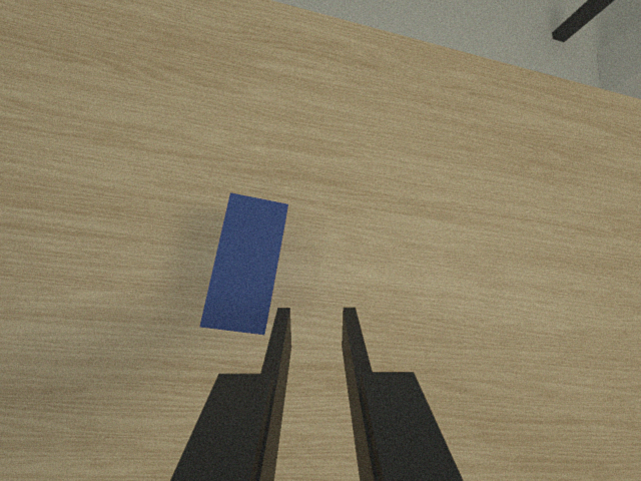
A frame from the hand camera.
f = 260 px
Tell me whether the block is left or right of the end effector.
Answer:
left
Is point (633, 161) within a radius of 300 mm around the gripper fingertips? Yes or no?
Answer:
No.
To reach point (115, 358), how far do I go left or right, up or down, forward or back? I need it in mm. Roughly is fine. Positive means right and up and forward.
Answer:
(-138, -53, 40)
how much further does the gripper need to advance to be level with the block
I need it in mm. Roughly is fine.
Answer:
38
